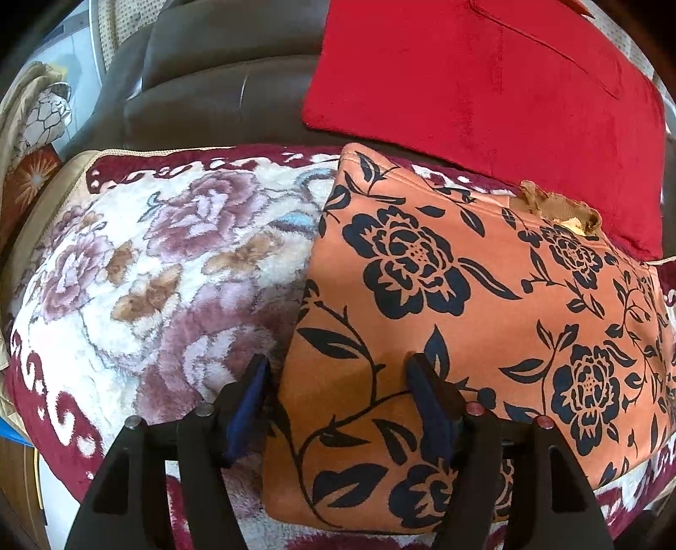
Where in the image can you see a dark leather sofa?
[220, 71]

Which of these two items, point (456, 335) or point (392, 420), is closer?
point (392, 420)

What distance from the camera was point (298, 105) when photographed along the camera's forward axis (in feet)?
0.989

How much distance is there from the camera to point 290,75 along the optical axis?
27.9 centimetres

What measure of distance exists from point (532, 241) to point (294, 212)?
204mm

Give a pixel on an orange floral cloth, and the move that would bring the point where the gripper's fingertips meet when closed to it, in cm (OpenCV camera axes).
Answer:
[444,296], offset (6.0, -3.1, 0.6)

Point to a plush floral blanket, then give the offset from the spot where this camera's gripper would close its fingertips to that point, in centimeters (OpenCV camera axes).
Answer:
(140,262), offset (-17.8, -5.9, 5.5)

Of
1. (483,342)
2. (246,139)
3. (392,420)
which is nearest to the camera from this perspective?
(392,420)

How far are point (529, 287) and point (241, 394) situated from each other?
0.185 meters

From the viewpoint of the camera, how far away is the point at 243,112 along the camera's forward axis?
31.1 cm

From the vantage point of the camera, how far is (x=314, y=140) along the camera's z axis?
12.86 inches

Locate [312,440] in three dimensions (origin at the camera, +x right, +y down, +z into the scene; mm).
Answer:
(-9, 59, 89)

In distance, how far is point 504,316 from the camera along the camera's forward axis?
0.133 meters

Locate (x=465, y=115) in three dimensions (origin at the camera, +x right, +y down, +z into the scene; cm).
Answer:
(18.9, -25.3, 28.1)

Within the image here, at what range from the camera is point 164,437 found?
0.062 metres

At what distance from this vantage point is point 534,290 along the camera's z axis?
145 millimetres

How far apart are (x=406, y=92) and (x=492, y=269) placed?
293 mm

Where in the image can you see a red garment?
(485, 85)

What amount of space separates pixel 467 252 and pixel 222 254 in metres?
0.178

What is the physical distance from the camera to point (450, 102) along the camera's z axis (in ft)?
0.907

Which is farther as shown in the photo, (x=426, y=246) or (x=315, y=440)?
(x=426, y=246)
